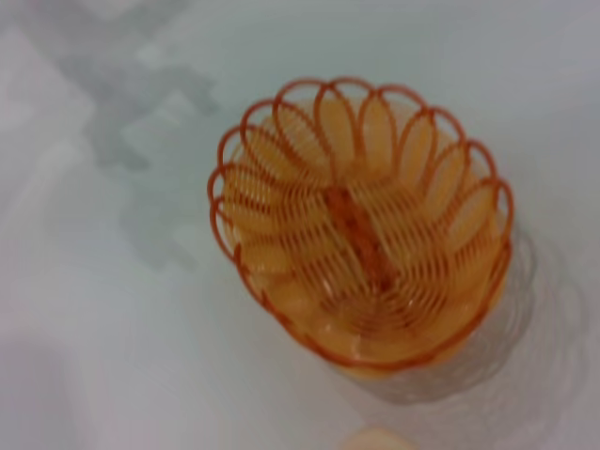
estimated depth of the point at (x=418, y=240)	0.302 metres
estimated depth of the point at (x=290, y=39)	0.480 metres
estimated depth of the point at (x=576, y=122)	0.369 metres
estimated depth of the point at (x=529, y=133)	0.371 metres
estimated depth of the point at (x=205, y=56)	0.486 metres
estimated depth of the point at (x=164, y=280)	0.350 metres
